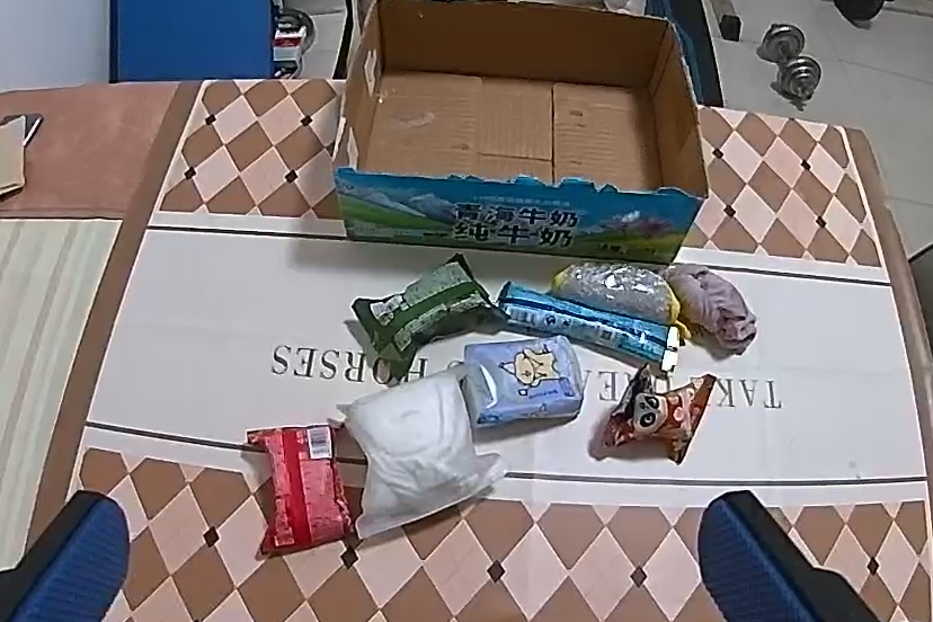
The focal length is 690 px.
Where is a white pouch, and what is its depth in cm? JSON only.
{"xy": [418, 451], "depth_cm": 52.3}
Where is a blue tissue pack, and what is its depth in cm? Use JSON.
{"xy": [525, 383], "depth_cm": 56.5}
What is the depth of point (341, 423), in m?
0.578
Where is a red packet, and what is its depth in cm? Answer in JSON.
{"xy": [302, 487], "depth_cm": 52.8}
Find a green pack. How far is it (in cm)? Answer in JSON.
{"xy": [424, 307], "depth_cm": 59.2}
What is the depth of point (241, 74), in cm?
114.6
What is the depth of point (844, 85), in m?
1.780
